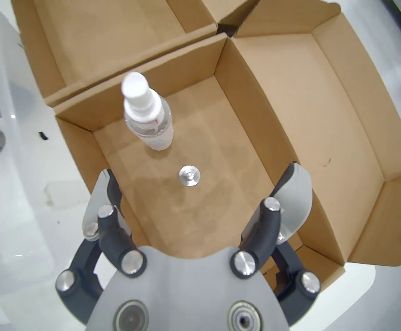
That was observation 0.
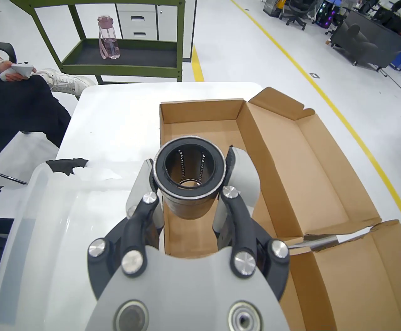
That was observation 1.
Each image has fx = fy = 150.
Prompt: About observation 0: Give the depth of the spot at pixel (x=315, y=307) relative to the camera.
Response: 22.2 cm.

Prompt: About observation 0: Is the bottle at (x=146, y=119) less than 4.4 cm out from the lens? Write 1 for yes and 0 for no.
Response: 0

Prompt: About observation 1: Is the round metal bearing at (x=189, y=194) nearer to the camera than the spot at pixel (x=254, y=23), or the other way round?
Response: The round metal bearing at (x=189, y=194).

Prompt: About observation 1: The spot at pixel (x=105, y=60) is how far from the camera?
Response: 84.7 cm.

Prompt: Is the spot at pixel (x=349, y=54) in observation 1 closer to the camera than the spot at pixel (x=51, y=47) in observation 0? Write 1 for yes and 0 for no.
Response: 0

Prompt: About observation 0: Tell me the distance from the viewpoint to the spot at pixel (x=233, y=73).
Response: 19.3 cm.

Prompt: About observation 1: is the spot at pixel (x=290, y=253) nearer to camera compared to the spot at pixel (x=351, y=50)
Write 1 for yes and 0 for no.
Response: 1

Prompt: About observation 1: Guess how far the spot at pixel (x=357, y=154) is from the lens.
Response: 111.7 cm.

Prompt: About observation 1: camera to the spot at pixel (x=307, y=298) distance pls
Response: 20.9 cm.

